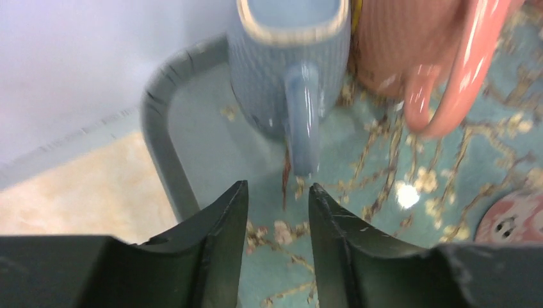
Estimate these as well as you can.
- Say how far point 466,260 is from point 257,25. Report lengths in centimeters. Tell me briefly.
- Point 257,25 lies at a distance from point 466,260 of about 10 cm.
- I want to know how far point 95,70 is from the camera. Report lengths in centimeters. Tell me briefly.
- Point 95,70 is at a depth of 16 cm.
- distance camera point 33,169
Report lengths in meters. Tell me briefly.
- Along the camera's viewing axis, point 33,169 is 0.19 m out.
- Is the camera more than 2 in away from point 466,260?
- no
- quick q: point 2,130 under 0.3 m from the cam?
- yes
